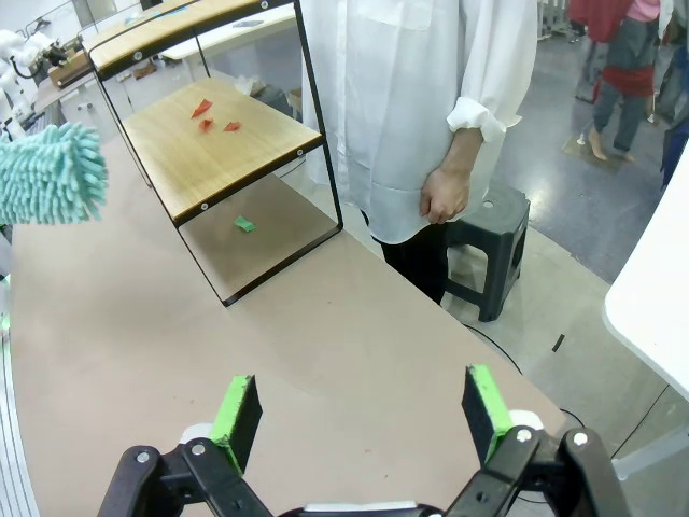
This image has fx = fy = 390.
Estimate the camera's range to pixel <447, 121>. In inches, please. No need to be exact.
about 24 inches
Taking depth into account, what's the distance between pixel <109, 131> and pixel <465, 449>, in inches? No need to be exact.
about 109 inches
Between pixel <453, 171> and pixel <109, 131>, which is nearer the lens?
pixel <453, 171>
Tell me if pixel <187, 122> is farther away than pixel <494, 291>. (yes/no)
no
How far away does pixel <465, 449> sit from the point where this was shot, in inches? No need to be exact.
about 14 inches
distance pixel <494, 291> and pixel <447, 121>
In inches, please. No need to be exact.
about 31 inches
